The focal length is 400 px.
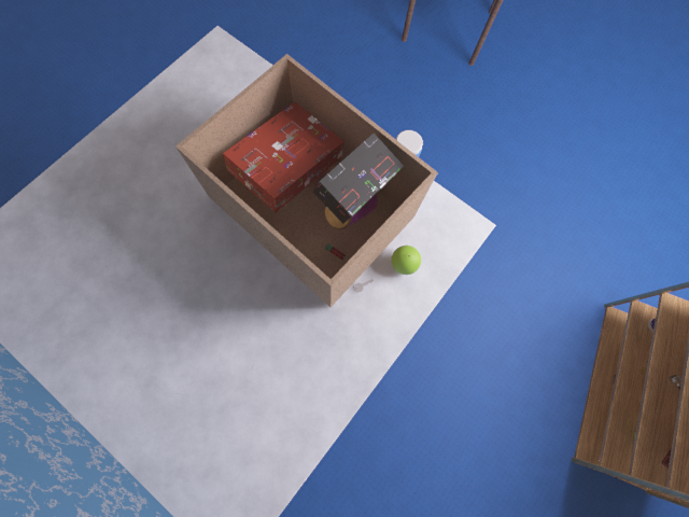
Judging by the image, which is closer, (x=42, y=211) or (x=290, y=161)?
(x=290, y=161)

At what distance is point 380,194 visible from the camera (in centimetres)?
97.9

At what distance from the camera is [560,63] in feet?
6.992

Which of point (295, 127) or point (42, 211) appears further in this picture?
point (42, 211)

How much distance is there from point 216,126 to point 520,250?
4.878 feet

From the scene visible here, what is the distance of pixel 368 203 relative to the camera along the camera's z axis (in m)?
0.861

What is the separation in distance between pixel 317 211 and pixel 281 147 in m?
0.179

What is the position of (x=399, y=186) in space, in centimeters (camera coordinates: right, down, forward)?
(12.4, -16.0, 88.7)

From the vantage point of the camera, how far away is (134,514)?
0.689 m

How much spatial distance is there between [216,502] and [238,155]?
27.33 inches

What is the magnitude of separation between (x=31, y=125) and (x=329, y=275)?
1889mm

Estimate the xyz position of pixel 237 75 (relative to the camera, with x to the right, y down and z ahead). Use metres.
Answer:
(-0.287, -0.489, 1.067)

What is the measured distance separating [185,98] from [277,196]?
469 millimetres

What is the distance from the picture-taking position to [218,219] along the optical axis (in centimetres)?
94.8

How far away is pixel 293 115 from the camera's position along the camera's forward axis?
2.917ft

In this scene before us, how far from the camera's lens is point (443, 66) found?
2.096 meters

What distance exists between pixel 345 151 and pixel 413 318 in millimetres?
423

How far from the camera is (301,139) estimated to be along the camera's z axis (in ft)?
2.840

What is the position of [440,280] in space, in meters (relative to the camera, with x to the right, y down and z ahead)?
(0.224, 0.051, 0.925)

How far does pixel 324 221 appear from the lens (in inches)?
37.53

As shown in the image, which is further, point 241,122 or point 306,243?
point 306,243
